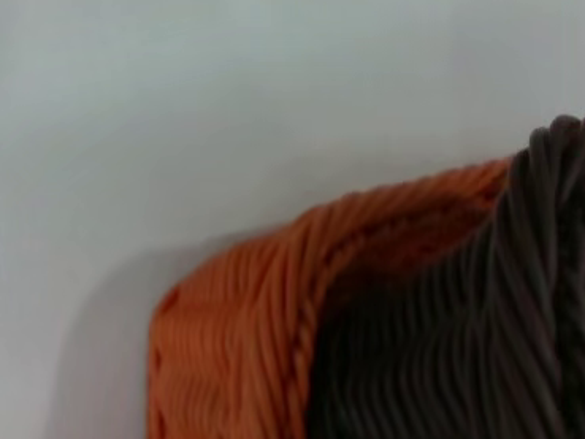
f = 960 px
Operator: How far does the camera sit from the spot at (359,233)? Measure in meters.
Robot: Around 0.229 m.
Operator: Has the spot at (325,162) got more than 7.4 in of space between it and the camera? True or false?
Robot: True.
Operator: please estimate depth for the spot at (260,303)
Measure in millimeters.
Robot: Around 214 mm.
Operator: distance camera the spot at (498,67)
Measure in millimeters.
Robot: Around 397 mm.
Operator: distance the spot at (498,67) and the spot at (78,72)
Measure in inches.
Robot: Around 7.6 in.
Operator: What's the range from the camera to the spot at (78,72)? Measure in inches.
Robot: Around 10.6 in.
